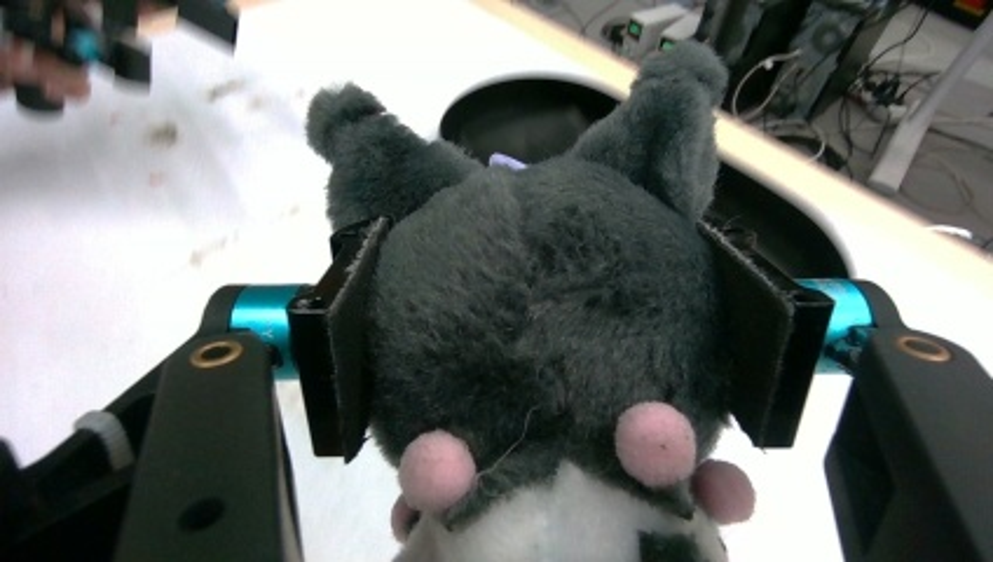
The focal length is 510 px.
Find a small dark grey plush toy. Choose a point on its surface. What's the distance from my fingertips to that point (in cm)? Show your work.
Where the fingertips would meet: pixel (536, 310), depth ≈ 11.2 cm
Small dark grey plush toy: pixel (553, 364), depth ≈ 8.2 cm
Ahead = object depth - fingertip depth = 8.2 - 11.2 = -3.0 cm
Right of the fingertips ≈ 0.1 cm
Down from the fingertips ≈ 0.7 cm
Distance = √(ahead² + right² + down²) = √((-3.0)² + 0.1² + 0.7²) = 3.1 cm
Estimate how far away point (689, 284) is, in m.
0.090
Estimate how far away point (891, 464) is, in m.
0.061
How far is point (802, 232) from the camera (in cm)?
32.1
